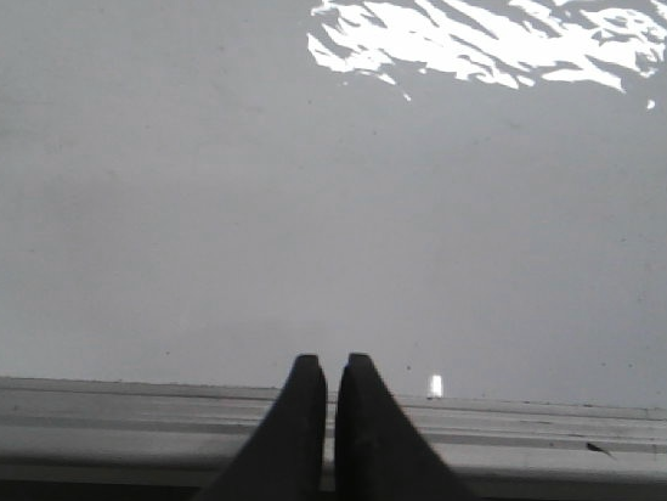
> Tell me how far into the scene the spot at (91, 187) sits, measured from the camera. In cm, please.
19.0 centimetres
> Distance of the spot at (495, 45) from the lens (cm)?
20.3 centimetres
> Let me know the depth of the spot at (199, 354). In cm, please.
18.5 centimetres
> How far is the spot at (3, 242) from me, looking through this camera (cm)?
18.7 centimetres
